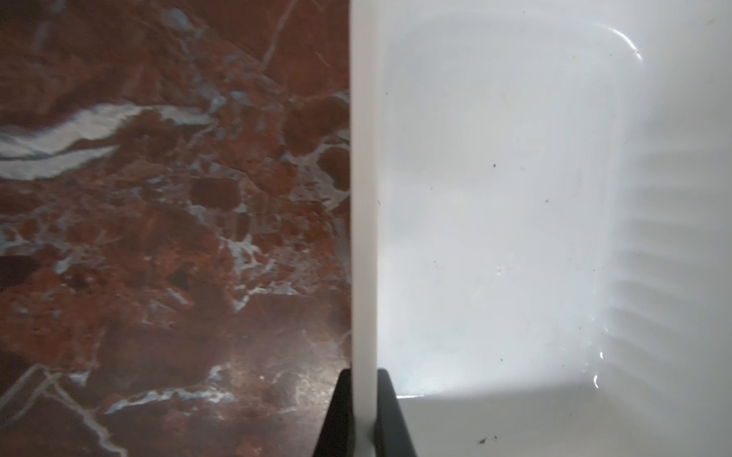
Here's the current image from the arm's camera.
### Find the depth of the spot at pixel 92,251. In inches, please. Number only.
4.6

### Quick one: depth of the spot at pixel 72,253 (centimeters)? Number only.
11.5

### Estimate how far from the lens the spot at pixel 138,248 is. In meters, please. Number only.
0.119

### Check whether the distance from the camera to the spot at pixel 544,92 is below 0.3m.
yep

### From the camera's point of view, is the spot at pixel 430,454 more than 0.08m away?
yep

